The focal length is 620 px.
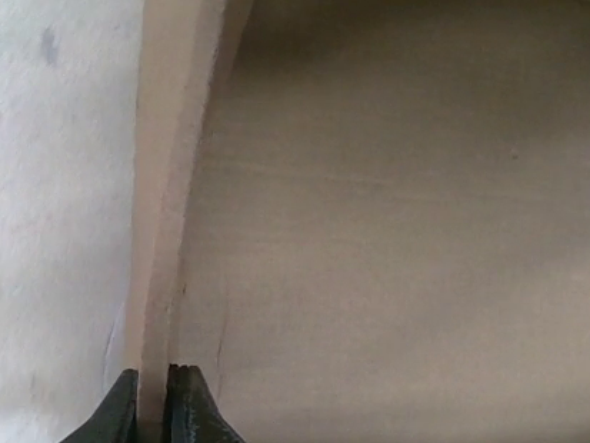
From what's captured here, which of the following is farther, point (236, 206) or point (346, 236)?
point (346, 236)

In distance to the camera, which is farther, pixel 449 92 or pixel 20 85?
pixel 449 92

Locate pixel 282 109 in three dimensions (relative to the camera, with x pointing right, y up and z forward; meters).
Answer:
(-0.005, 0.036, 0.204)

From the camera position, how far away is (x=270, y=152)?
202 mm

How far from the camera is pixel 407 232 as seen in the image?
0.752 ft

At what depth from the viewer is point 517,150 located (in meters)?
0.257

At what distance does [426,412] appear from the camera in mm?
234

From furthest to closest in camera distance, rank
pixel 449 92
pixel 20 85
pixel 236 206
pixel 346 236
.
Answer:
1. pixel 449 92
2. pixel 346 236
3. pixel 236 206
4. pixel 20 85

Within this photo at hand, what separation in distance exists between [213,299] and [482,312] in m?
0.112

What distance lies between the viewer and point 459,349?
0.242 meters

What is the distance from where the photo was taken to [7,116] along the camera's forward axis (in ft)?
0.563

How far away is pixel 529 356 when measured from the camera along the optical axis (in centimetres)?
26.0

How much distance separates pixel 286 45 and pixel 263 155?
0.036 meters

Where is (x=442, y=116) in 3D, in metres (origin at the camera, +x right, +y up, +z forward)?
(0.052, 0.038, 0.238)

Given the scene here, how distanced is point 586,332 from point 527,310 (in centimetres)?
3.6

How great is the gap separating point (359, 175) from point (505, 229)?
70 mm

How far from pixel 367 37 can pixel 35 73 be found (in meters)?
0.112

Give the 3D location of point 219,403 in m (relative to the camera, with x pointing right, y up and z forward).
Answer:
(-0.024, -0.058, 0.191)

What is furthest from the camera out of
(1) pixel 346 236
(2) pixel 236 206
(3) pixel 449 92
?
(3) pixel 449 92

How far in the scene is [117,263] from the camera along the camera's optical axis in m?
0.187

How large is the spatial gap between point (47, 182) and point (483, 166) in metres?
0.161

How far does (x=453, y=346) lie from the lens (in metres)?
0.240
